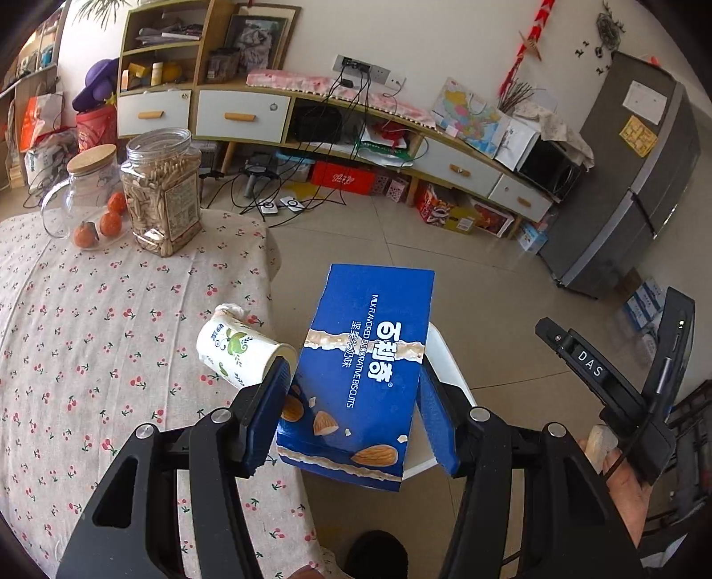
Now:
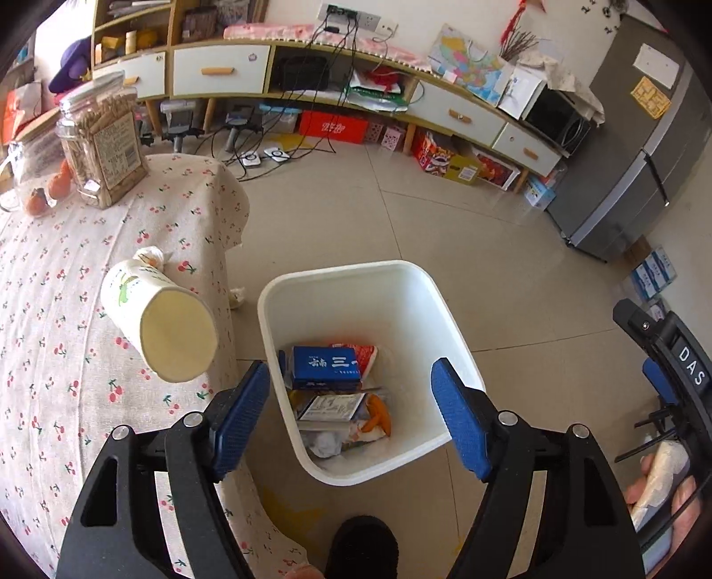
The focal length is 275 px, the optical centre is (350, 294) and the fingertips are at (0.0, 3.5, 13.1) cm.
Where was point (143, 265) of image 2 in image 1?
[235, 321]
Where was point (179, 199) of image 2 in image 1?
[237, 258]
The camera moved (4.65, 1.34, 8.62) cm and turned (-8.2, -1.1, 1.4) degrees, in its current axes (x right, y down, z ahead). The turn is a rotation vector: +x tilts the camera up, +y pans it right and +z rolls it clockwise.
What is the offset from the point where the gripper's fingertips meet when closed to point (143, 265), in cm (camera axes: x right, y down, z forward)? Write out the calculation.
Match in image 1: (235, 321)
Lens distortion: too large to triangulate
Depth by eye ~ 15.1 cm
Right of the camera ~ -14.4 cm
Down from the camera ~ -2.0 cm
Offset = (right, down, depth) - fingertips = (-14.4, -2.0, 15.1) - (0.0, 3.5, 13.1) = (-14.4, -5.5, 2.0) cm
Between the fingers? no
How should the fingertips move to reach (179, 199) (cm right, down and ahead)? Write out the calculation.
Match in image 1: (237, 258)
Lens distortion: too large to triangulate
Depth by eye ~ 25.3 cm
Right of the camera ~ -19.4 cm
Down from the camera ~ -10.8 cm
Offset = (right, down, depth) - fingertips = (-19.4, -10.8, 25.3) - (0.0, 3.5, 13.1) = (-19.4, -14.3, 12.2) cm
Between the fingers? no
